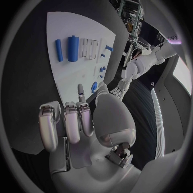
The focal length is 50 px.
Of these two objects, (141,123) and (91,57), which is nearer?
(91,57)

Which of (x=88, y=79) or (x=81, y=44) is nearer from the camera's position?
(x=81, y=44)

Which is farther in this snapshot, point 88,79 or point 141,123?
point 141,123

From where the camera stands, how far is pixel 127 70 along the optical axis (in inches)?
12.21

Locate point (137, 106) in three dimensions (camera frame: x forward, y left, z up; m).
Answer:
(1.170, -1.107, -0.211)

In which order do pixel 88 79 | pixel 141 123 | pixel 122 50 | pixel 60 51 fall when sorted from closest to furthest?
pixel 60 51 < pixel 88 79 < pixel 122 50 < pixel 141 123

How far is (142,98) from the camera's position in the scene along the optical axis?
145.6cm

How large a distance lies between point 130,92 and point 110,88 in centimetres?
77.3

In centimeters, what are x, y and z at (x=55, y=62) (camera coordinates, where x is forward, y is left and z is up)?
(12.1, 11.8, 7.9)

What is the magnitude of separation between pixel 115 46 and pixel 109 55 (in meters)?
0.092

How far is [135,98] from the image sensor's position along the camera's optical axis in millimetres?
1356

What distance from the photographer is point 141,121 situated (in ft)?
3.057

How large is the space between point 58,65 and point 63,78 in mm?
45

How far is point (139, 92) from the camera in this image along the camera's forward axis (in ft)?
5.246

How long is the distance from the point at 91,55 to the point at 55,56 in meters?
0.145

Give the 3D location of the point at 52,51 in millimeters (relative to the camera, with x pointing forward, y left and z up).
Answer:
(99, 114, 96)

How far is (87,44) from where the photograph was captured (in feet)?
0.547

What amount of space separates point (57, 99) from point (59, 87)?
5.9 cm

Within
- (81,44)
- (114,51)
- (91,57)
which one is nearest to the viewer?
(81,44)

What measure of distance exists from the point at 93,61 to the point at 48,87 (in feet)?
0.742

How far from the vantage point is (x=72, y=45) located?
0.115 metres

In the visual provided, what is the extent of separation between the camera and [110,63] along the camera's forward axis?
0.453 m

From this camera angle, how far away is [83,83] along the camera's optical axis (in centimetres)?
28.1
